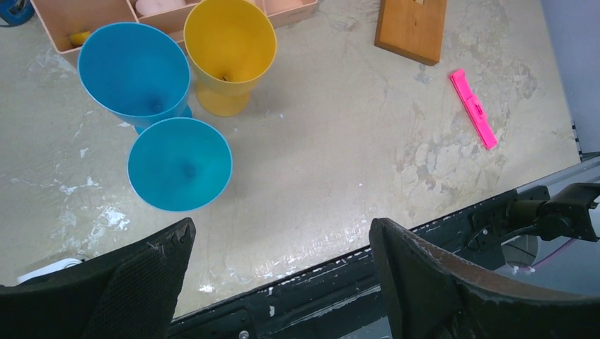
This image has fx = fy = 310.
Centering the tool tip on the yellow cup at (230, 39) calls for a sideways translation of 7.4 cm to the left.
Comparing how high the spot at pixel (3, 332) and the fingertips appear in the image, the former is lower.
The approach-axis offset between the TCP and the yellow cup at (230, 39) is 25.2 cm.
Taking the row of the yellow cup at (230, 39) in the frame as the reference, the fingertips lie below it.
